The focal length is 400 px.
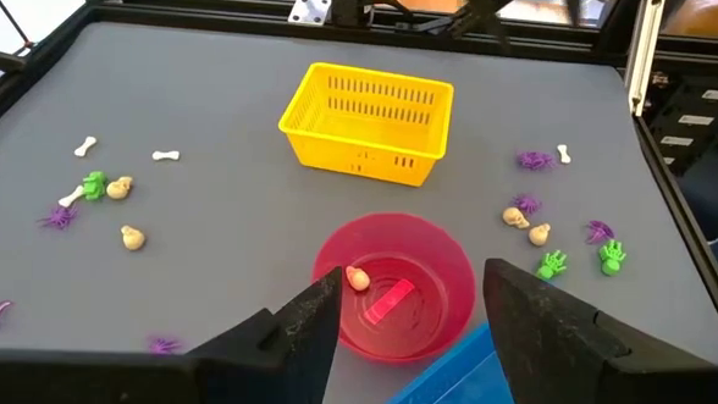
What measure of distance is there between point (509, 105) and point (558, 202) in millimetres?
152

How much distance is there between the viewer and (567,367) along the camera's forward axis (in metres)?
0.064

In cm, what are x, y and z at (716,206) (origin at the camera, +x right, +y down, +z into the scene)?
(75.4, 1.0, 81.0)

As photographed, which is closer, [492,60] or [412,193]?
[412,193]

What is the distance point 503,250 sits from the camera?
0.354 m

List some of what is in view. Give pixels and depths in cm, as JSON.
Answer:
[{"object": "cream trinket", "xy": [357, 277], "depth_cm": 31.7}]

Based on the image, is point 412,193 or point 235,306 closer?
point 235,306

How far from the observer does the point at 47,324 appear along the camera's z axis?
0.302 meters

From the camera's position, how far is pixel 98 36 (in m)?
0.549

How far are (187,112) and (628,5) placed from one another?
55.6 cm

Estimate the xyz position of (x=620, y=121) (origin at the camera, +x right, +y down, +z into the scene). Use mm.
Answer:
(319, -98, 473)

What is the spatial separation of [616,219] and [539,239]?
9.6 cm

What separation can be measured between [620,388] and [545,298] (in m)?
0.025

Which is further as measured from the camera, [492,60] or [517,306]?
[492,60]

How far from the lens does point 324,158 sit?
0.389 meters

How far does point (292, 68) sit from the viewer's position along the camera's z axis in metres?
0.517

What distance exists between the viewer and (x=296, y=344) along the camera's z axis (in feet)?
0.211

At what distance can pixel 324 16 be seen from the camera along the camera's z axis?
0.568 metres
